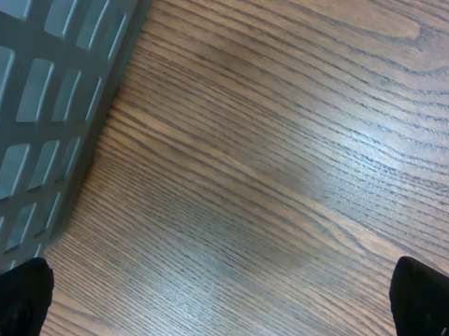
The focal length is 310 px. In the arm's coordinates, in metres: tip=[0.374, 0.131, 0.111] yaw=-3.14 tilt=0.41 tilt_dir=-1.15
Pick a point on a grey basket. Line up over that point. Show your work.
Grey basket: pixel (20, 60)
Spot straight below the gripper: (242, 203)
Gap right in the image: about -0.083 m
Gap up in the image: about 0.074 m
Image right, in the arm's axes = (cos(yaw), sin(yaw)) = (cos(-3.14), sin(-3.14)) = (-1.000, -0.002)
Image up, in the arm's axes = (-sin(yaw), cos(yaw)) = (0.002, -1.000)
Move = gap right * image right + gap up * image up = -0.083 * (-1.000, -0.002) + 0.074 * (0.002, -1.000) = (0.083, -0.074) m
Goal = tip + move = (0.374, 0.131) + (0.083, -0.074) = (0.457, 0.057) m
Distance to move = sqrt(0.083^2 + (-0.074)^2) = 0.111 m
Lined up before the move (within 0.02 m)? 0.111 >= 0.02, so no
